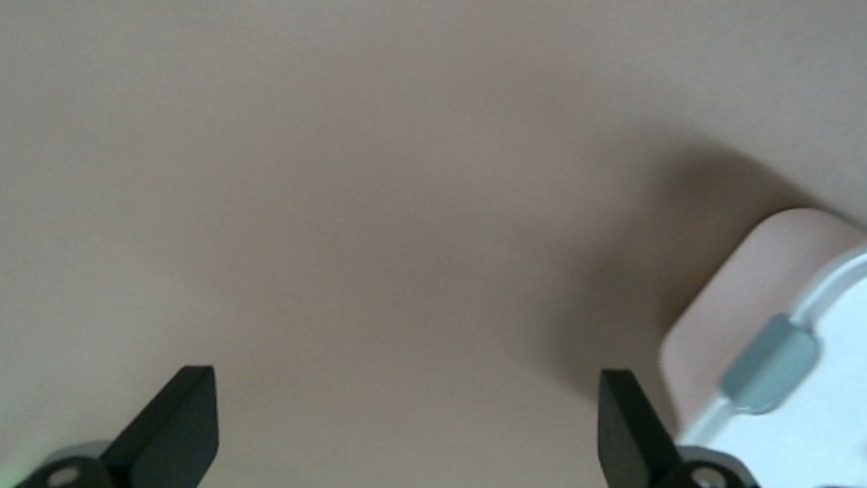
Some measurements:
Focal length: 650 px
Operator: What's the depth of the lid in this frame in cm?
Robot: ~41 centimetres
Operator: Where is the lid left-right relative to the gripper fingers, and how far in cm?
Robot: right 27 centimetres
